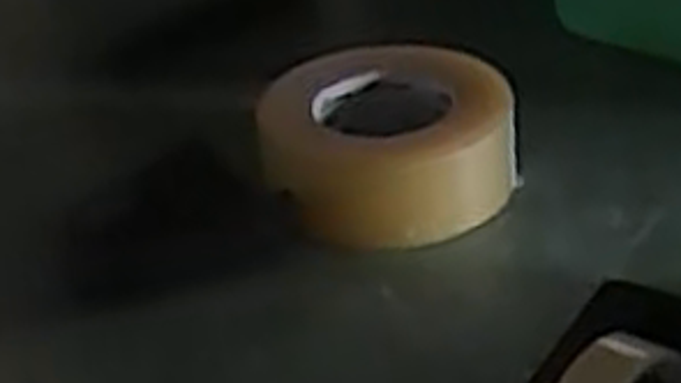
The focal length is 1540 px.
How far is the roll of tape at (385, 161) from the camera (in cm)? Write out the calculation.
Edge pixels: (258, 146), (516, 146)
Physical size ≈ 13.4 cm
Size in pixels = 516 − 258 = 258 px
Distance = focal length × physical size / size in pixels = 1540 × 13.4 / 258 = 80.0 cm
